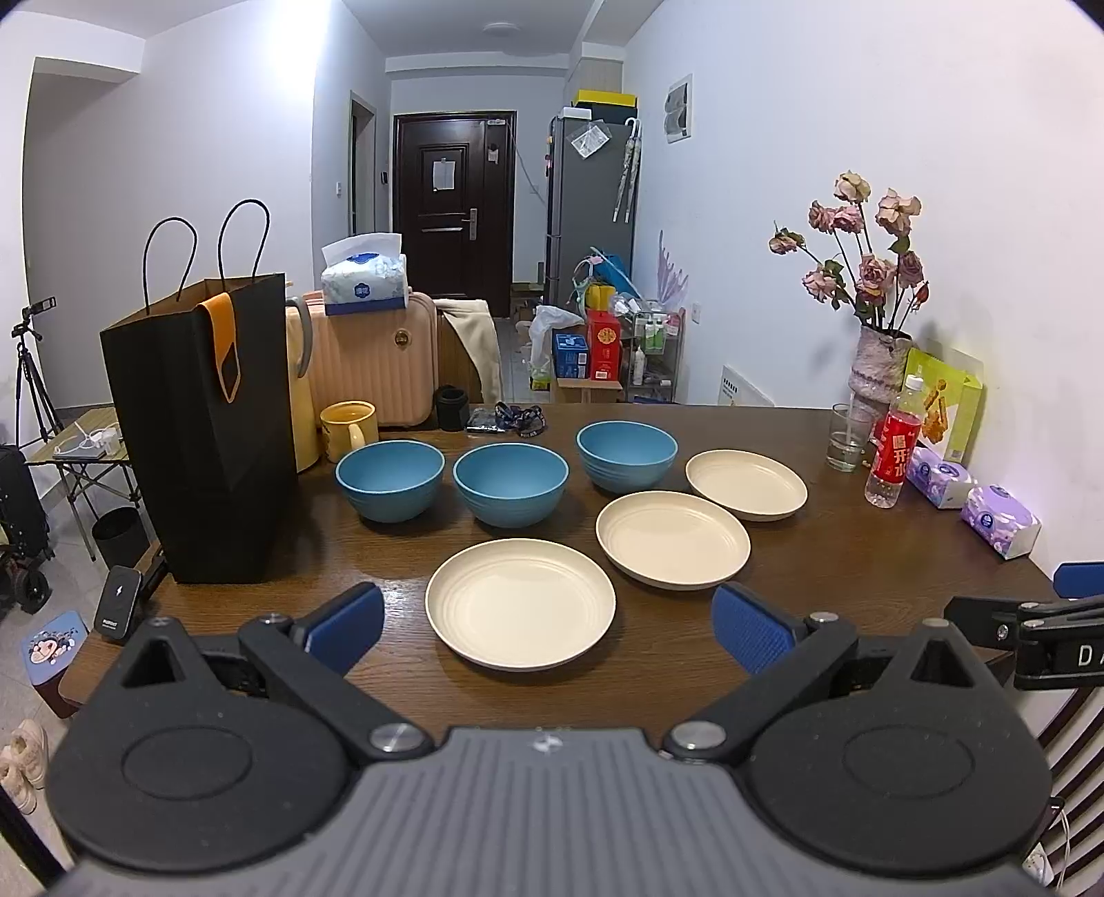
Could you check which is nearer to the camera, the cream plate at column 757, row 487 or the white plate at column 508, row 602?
The white plate.

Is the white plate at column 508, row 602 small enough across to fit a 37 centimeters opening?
Yes.

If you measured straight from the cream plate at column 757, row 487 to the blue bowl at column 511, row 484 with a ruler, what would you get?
38.9 centimeters.

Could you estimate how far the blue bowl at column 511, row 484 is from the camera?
73.9 centimeters.

